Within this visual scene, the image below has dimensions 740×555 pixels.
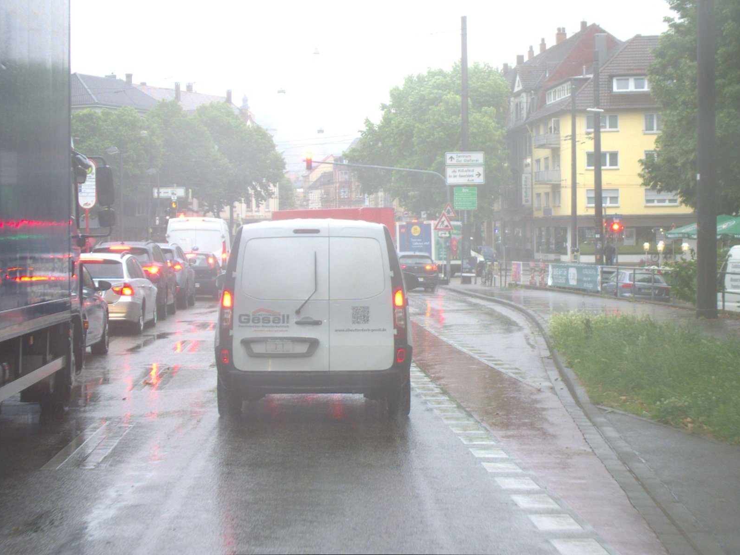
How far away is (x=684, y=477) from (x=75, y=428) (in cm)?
512

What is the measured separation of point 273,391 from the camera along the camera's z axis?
13.4m

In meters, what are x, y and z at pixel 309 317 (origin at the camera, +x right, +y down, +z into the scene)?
(-0.51, 0.34, 13.42)

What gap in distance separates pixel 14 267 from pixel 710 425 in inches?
297

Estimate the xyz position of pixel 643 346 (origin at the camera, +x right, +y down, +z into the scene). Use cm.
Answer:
(305, 76, 1770)

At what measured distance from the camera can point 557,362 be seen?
21.4 meters

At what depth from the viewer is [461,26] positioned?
2803 inches

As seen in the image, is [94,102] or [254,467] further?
[254,467]

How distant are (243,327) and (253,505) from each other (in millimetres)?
1496

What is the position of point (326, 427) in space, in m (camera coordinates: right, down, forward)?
(-0.37, 1.27, 13.50)

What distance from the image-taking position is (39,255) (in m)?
6.81

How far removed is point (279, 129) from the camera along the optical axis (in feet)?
44.1

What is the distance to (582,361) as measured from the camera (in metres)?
19.3

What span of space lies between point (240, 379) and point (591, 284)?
3541 cm

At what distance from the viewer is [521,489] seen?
10289 millimetres

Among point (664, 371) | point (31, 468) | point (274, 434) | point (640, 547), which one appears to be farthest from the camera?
point (664, 371)

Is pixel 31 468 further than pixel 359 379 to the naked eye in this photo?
No

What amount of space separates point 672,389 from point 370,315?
3.47 metres

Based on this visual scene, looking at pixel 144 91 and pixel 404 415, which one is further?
pixel 404 415

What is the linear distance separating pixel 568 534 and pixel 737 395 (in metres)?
5.15

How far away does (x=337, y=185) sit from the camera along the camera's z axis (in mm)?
13547

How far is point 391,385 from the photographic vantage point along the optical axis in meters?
13.5

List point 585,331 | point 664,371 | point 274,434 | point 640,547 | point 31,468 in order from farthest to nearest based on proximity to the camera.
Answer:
point 585,331 → point 664,371 → point 274,434 → point 640,547 → point 31,468
